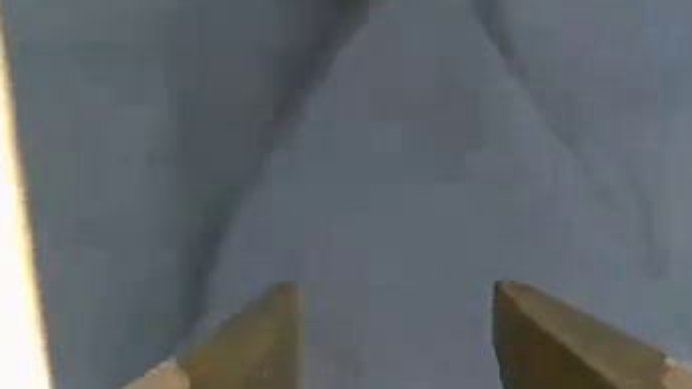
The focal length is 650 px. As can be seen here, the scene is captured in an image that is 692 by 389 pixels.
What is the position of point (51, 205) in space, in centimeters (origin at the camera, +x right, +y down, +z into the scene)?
(-6.9, 0.3, 15.0)

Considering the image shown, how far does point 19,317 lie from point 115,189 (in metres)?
0.037

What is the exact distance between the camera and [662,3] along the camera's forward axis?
0.672 feet

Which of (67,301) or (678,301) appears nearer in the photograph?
(67,301)

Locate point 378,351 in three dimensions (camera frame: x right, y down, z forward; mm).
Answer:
(9, 44, 180)

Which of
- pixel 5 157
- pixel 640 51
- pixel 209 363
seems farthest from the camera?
pixel 640 51

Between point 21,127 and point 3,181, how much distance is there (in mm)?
13

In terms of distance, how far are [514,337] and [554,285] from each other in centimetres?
10.8

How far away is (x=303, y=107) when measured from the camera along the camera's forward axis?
0.167m

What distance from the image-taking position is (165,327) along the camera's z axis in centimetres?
16.1

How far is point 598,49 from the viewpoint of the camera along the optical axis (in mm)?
197

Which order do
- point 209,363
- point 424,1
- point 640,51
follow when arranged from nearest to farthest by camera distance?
point 209,363
point 424,1
point 640,51

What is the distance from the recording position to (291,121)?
16.7 centimetres

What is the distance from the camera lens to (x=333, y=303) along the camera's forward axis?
174 millimetres

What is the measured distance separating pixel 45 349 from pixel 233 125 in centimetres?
7.0

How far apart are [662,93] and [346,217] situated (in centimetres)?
11.4

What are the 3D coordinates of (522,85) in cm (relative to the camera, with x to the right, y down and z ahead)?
(5.1, -3.2, 18.9)

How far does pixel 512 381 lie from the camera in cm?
9.7

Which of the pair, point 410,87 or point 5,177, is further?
point 410,87

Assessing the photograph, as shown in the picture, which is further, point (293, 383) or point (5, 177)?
point (5, 177)

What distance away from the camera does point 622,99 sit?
0.663 ft

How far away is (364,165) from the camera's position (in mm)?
173

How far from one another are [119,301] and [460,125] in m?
0.101
